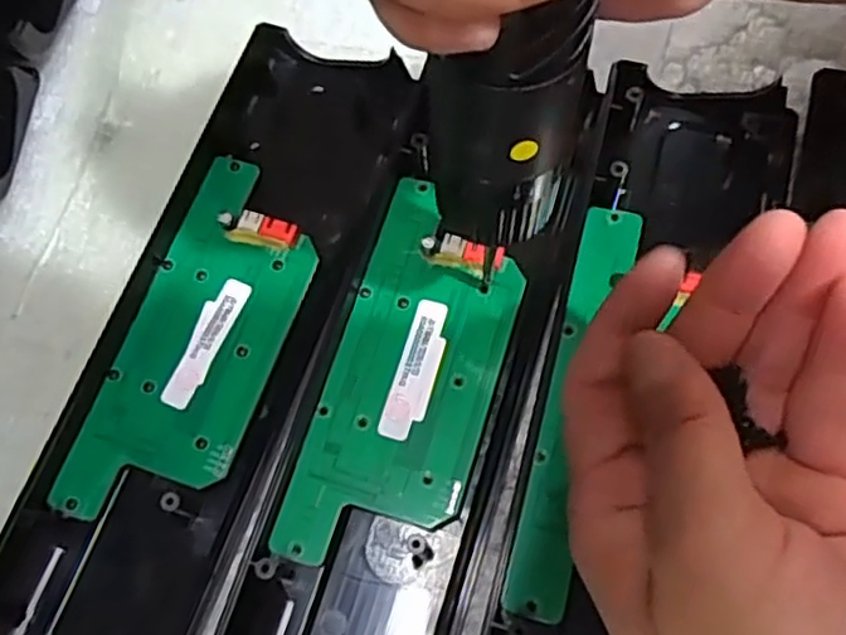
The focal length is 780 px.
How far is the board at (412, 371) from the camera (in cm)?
26.1
